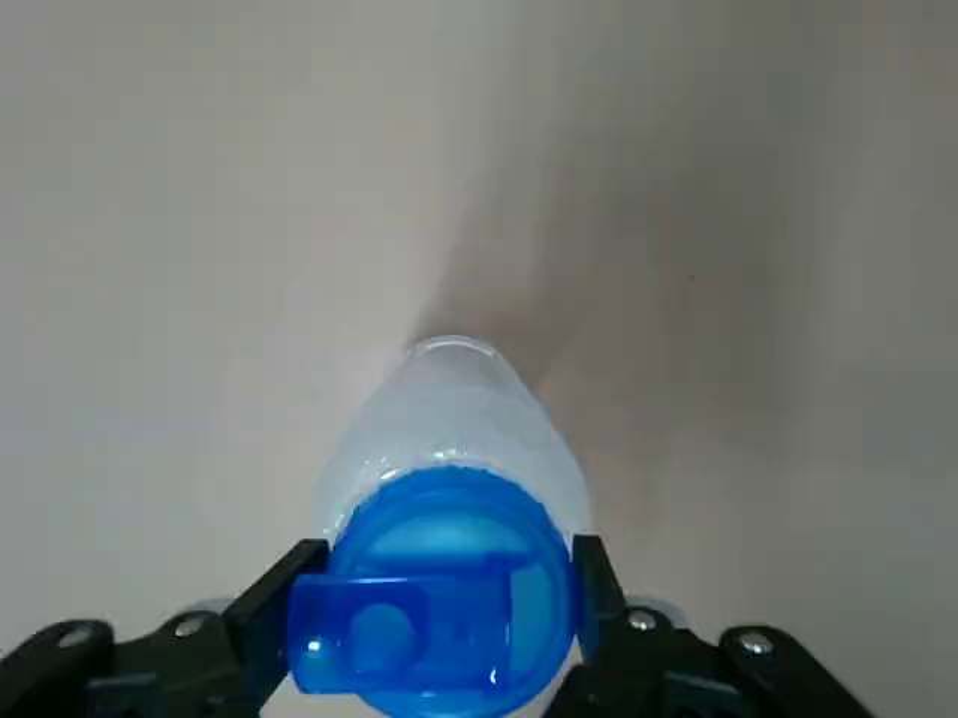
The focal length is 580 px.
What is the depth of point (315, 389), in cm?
38.4
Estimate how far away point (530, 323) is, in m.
0.38
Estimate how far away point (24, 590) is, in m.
0.40
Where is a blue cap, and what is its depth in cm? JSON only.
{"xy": [437, 614], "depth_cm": 12.7}
